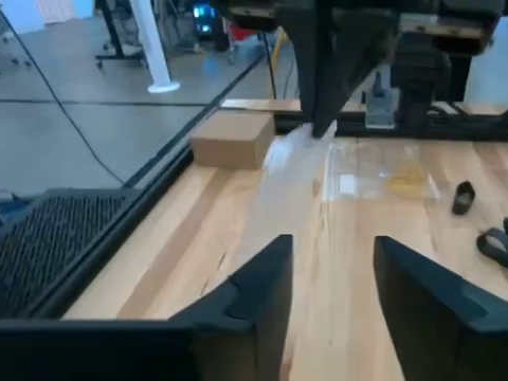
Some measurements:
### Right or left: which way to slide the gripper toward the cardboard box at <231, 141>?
Should be left.

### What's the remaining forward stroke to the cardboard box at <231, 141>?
41.3 cm from the fingertips.

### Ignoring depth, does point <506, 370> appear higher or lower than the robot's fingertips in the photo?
Point <506, 370> is lower in the photo.

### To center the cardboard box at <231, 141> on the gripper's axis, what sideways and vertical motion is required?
It's 12.3 cm left and 4.6 cm down.

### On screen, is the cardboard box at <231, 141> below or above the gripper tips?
In the 2D image, the cardboard box at <231, 141> is above the gripper tips.

